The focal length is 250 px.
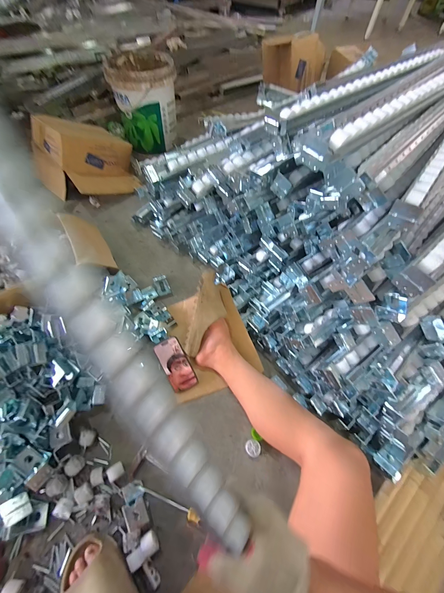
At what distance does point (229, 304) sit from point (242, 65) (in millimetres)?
2128

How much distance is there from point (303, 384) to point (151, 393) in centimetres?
50.5

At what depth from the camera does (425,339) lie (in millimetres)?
551

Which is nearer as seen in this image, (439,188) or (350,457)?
(350,457)

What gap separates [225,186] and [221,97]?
4.866 ft

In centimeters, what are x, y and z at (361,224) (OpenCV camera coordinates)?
(31.1, -16.1, 54.7)

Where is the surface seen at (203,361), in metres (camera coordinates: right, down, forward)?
(-0.052, 0.183, 0.698)

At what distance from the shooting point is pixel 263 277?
0.762 metres

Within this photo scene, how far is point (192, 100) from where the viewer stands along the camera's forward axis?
1.703 metres

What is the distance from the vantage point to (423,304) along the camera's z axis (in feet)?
1.753

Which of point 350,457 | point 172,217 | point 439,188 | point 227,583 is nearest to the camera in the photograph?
point 227,583

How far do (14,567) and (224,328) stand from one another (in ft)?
2.211

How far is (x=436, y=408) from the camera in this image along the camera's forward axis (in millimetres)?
549

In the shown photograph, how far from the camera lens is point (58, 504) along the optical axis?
536mm

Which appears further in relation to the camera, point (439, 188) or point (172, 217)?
point (172, 217)

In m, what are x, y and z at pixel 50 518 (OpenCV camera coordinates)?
(-0.370, 0.480, 0.529)

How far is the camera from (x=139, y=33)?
1.617 meters

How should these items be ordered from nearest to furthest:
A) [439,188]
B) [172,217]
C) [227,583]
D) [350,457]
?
[227,583] < [350,457] < [439,188] < [172,217]

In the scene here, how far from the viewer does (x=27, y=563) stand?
521mm

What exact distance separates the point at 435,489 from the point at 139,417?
29.38 inches

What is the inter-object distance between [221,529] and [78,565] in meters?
0.450

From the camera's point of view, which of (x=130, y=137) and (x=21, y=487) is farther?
(x=130, y=137)

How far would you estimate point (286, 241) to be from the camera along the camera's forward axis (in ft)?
2.350
